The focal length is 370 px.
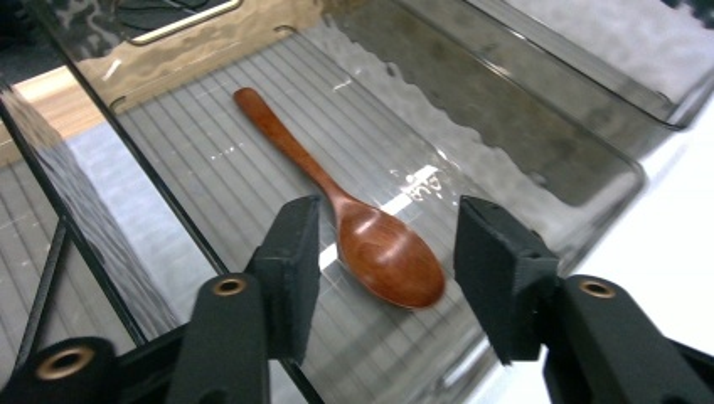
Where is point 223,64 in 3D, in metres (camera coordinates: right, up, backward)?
(-0.097, 0.100, -0.267)

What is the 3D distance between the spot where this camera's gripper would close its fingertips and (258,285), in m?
0.05

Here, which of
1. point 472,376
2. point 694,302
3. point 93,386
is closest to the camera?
point 93,386

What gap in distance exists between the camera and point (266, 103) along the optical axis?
25.1 centimetres

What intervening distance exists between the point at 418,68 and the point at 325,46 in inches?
3.68

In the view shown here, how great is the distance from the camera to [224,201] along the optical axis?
0.21 meters

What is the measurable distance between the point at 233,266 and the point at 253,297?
14.0 cm

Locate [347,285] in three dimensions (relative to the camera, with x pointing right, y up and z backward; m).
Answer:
(-0.004, -0.044, -0.191)

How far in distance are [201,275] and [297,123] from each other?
113 millimetres

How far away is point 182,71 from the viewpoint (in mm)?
253

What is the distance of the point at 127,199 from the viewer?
0.21 meters

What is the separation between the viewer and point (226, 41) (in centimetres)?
26.3

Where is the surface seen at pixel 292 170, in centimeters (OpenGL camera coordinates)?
(-3.9, 1.9, -22.5)

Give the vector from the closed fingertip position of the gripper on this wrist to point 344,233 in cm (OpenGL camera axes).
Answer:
(-1.7, -1.1, -8.4)

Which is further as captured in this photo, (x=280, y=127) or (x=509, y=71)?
(x=280, y=127)

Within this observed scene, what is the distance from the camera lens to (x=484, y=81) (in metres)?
0.18

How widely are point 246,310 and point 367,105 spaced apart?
0.21 metres

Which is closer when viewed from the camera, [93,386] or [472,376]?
[93,386]

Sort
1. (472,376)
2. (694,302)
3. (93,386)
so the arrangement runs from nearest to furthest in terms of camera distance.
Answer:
(93,386) → (472,376) → (694,302)

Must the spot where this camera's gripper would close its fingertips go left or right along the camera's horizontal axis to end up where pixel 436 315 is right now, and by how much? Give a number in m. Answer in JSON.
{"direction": "right", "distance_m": 0.031}

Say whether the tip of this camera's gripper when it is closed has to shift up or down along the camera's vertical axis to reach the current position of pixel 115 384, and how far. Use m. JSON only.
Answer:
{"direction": "down", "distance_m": 0.021}

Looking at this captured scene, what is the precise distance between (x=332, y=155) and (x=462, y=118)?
8.2cm

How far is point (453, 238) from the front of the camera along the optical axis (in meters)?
0.21

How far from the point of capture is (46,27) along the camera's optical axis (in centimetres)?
17.4

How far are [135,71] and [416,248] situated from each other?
21.2 cm

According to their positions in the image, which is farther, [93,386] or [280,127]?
[280,127]

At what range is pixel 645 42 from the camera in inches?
10.50
